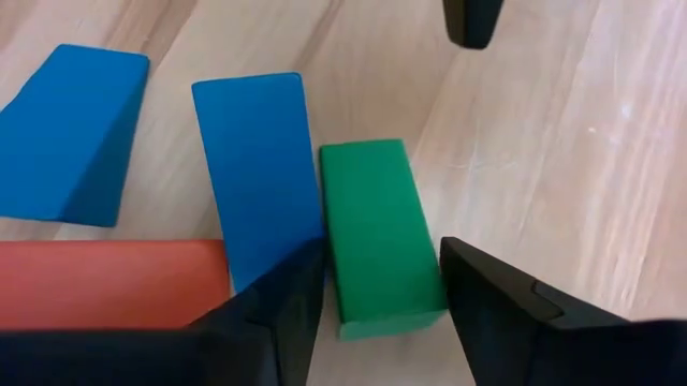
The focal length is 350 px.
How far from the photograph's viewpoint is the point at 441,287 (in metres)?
0.091

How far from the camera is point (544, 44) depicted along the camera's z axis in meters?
0.124

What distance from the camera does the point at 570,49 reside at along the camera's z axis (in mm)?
125

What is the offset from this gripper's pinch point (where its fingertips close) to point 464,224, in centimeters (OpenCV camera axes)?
(2.7, -0.9, 0.3)

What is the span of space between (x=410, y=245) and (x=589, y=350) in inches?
1.98

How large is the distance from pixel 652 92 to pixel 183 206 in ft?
0.546

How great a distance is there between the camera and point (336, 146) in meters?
0.107

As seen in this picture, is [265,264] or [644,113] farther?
[644,113]

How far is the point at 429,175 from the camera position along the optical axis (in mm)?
113

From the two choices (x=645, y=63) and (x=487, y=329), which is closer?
(x=487, y=329)

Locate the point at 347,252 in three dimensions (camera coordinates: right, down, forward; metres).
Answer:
(0.000, 0.015, 0.092)

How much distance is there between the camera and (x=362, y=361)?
10.2cm

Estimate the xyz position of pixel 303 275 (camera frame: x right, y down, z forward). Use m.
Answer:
(-0.010, 0.019, 0.082)

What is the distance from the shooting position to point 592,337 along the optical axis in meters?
0.047

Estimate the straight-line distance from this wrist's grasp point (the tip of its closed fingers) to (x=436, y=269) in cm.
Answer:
2.1

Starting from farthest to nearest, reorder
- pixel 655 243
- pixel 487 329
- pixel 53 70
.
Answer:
pixel 655 243
pixel 53 70
pixel 487 329

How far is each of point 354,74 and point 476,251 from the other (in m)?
0.067

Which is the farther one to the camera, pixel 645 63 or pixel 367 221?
pixel 645 63

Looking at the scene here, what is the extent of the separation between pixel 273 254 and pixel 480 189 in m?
0.069

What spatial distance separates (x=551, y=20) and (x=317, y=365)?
0.142 meters

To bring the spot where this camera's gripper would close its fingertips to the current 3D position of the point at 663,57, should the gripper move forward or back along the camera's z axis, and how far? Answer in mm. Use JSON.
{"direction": "forward", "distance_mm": 19}

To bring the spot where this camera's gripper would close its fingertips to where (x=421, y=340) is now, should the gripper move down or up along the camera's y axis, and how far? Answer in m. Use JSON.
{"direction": "down", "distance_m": 0.025}

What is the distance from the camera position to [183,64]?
0.109 m

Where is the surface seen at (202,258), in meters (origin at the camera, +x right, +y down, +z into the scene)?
(-0.040, 0.018, 0.096)

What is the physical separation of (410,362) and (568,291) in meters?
0.057

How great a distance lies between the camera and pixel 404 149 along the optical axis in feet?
0.355

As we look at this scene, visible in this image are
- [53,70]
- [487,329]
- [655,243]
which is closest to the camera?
[487,329]
